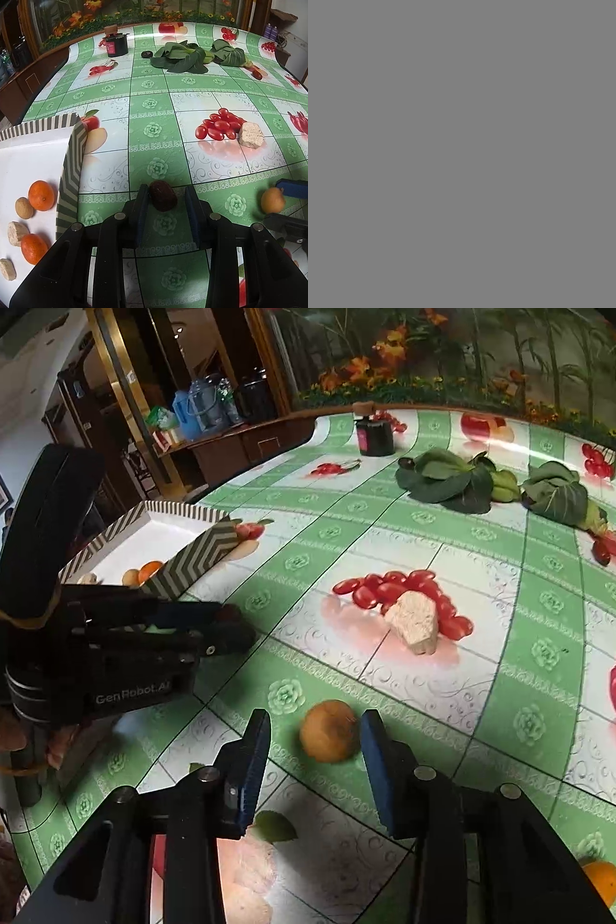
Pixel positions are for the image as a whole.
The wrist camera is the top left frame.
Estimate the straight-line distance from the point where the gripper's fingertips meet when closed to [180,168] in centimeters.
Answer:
2.9

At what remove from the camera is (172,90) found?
209 mm

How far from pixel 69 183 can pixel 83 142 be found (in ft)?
0.19

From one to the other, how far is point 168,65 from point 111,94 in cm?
12.8

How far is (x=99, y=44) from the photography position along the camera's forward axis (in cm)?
35.8

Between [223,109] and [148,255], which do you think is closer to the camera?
[148,255]

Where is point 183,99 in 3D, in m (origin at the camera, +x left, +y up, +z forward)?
(-0.041, 0.079, 0.197)

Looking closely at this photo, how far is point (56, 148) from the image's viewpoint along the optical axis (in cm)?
15.8

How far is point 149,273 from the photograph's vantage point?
3.59 inches

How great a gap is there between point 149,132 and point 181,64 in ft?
0.57

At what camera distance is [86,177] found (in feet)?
0.47

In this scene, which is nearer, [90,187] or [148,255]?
[148,255]

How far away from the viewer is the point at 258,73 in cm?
23.5

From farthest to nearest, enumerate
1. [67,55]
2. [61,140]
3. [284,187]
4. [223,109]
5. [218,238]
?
[67,55] → [223,109] → [61,140] → [284,187] → [218,238]

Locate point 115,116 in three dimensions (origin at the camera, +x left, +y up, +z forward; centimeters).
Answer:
(5.2, 5.0, 18.6)

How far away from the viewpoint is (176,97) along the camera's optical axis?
0.20 m

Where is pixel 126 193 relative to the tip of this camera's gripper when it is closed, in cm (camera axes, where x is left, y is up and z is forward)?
(3.7, -0.1, 0.2)

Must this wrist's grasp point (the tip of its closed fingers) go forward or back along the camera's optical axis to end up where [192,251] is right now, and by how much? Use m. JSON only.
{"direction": "back", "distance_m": 0.031}

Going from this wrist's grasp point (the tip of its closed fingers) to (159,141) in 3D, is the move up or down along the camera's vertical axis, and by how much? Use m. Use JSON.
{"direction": "up", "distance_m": 0.049}

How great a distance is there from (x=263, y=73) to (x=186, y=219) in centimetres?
40.9

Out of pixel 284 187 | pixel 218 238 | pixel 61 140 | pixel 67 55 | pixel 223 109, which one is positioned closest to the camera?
pixel 218 238

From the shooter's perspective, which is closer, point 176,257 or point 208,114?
point 176,257

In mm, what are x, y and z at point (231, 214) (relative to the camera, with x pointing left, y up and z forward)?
(-71, -57, 113)

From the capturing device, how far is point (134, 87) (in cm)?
21.9

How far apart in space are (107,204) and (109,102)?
14.9 centimetres

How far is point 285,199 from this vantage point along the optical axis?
0.11 meters

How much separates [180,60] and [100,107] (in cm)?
17.8
